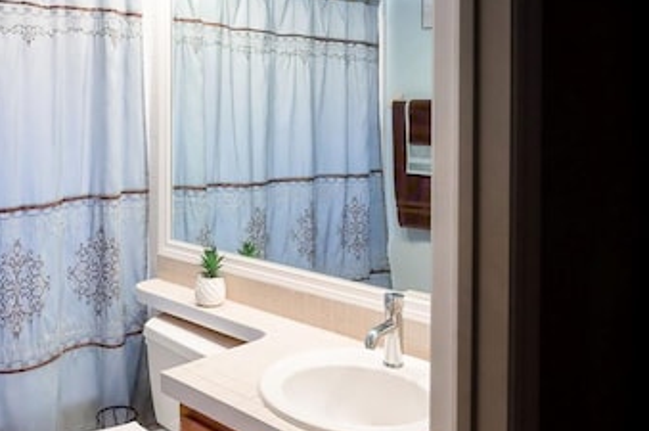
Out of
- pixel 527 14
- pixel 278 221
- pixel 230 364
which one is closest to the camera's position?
pixel 527 14

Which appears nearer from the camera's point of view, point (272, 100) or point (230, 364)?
point (230, 364)

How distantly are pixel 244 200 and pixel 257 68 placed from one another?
43 centimetres

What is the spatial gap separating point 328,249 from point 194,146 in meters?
0.67

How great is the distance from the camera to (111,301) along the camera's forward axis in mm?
2371

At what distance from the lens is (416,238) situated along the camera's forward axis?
180cm

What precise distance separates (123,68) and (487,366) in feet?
5.84

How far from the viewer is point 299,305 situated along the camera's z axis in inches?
80.1

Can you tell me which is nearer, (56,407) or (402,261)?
(402,261)

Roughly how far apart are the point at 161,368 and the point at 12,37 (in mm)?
1147

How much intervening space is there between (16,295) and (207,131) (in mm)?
826

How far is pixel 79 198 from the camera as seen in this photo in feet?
7.42

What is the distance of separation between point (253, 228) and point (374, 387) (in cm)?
76

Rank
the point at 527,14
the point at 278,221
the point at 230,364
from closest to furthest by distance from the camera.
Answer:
the point at 527,14
the point at 230,364
the point at 278,221

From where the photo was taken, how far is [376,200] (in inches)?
75.6

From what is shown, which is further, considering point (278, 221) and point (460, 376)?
point (278, 221)

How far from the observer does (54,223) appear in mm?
2187

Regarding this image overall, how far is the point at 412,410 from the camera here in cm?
159

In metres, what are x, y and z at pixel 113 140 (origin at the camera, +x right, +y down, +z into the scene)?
(-0.73, -0.26, 2.31)

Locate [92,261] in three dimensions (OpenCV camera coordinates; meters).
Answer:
(-0.79, 0.16, 2.31)

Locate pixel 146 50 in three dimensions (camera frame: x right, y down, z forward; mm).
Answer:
(-647, -599, 2422)

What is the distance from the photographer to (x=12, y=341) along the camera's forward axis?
6.98 ft

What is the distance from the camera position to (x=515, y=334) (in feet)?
3.03
